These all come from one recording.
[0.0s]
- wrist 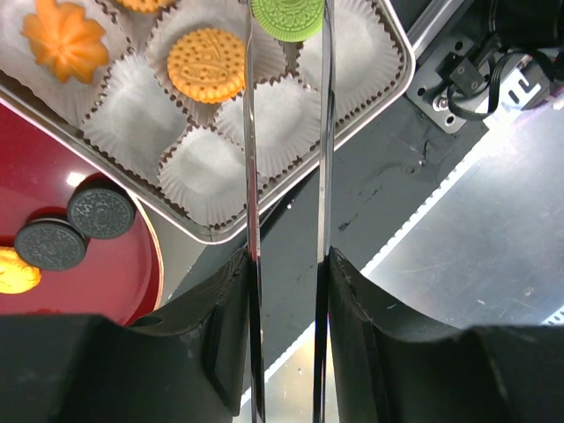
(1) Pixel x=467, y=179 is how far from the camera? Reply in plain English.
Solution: Measured from the camera, pixel x=467, y=179 is 335 millimetres away.
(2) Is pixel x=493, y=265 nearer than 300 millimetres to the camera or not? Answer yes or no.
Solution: no
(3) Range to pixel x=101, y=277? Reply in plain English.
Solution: In camera coordinates, pixel x=101, y=277 has a depth of 293 millimetres.
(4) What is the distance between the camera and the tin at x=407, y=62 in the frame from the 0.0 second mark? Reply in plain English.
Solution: The tin at x=407, y=62 in the frame from the 0.0 second mark is at a depth of 210 millimetres.
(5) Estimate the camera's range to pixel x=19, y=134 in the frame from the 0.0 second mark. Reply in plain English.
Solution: From where the picture was taken, pixel x=19, y=134 in the frame from the 0.0 second mark is about 222 millimetres away.
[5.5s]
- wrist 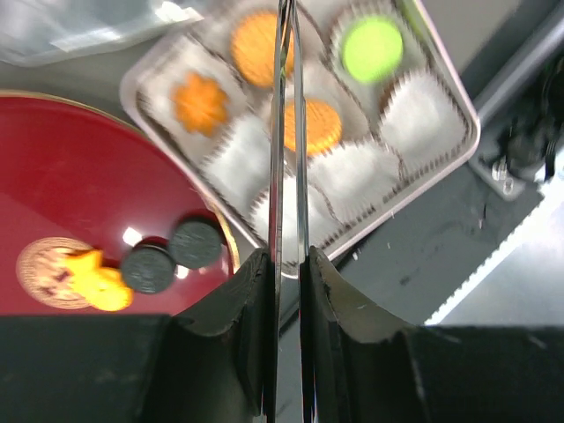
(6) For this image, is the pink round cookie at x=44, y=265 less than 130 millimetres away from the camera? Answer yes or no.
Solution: no
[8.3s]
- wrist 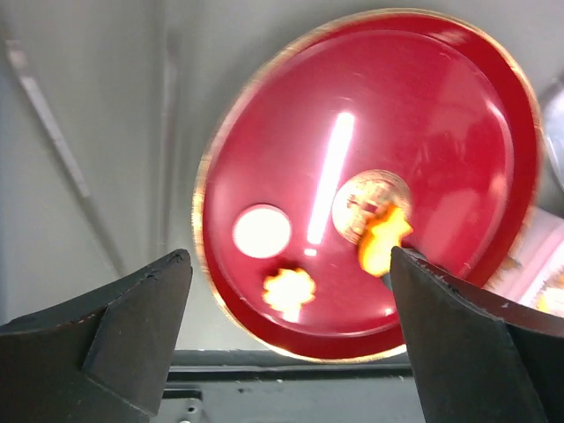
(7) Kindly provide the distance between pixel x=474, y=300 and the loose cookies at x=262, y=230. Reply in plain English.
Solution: The loose cookies at x=262, y=230 lie at a distance from pixel x=474, y=300 of about 202 millimetres.
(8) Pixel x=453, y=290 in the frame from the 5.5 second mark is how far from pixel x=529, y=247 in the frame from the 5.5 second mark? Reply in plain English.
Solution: The estimated distance from pixel x=453, y=290 in the frame from the 5.5 second mark to pixel x=529, y=247 in the frame from the 5.5 second mark is 89 millimetres.
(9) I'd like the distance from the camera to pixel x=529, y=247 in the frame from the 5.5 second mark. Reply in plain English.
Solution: The z-distance from the camera to pixel x=529, y=247 in the frame from the 5.5 second mark is 348 millimetres.
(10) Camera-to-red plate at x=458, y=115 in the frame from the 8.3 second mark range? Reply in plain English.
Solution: From the lens, the red plate at x=458, y=115 in the frame from the 8.3 second mark is about 288 millimetres away.
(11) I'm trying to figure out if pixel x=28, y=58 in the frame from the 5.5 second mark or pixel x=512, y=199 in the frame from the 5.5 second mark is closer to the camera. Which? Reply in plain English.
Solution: Looking at pixel x=28, y=58 in the frame from the 5.5 second mark and pixel x=512, y=199 in the frame from the 5.5 second mark, the camera sits closer to pixel x=28, y=58 in the frame from the 5.5 second mark.
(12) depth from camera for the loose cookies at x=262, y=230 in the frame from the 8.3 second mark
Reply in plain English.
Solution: From the lens, the loose cookies at x=262, y=230 in the frame from the 8.3 second mark is about 278 millimetres away.
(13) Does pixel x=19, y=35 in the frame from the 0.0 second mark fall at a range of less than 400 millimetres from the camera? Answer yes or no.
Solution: yes
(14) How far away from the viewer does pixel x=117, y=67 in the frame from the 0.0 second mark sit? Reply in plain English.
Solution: Pixel x=117, y=67 in the frame from the 0.0 second mark appears at a camera distance of 192 millimetres.
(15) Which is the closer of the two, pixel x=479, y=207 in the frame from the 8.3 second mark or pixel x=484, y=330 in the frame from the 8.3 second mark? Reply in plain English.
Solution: In the depth comparison of pixel x=479, y=207 in the frame from the 8.3 second mark and pixel x=484, y=330 in the frame from the 8.3 second mark, the closer one is pixel x=484, y=330 in the frame from the 8.3 second mark.
